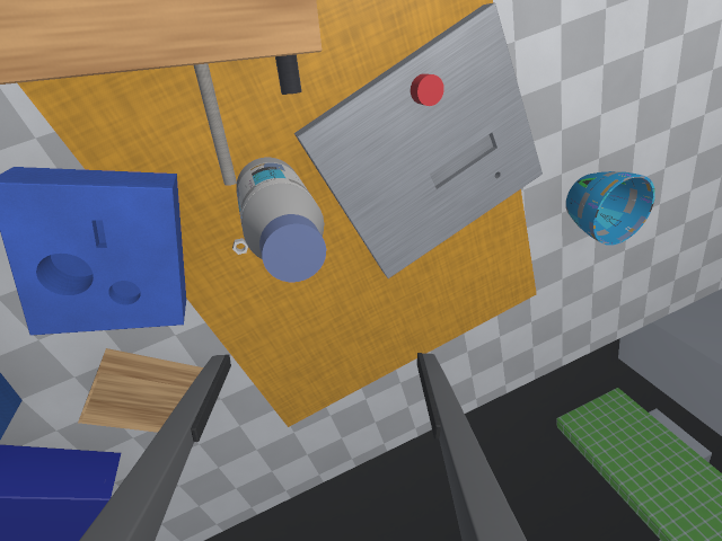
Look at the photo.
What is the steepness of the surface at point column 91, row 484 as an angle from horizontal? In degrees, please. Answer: About 90 deg.
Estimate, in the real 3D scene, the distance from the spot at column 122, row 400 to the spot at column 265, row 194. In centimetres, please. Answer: About 22.9 centimetres.
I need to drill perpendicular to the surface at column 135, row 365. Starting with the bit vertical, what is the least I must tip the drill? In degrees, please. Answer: About 90 deg.
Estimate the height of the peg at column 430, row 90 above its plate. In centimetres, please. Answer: About 1.1 centimetres.
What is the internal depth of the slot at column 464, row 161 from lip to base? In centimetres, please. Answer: About 0.5 centimetres.
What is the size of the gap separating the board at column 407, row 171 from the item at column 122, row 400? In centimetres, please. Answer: About 16.1 centimetres.
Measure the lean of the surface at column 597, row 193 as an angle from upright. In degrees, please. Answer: About 5 deg.
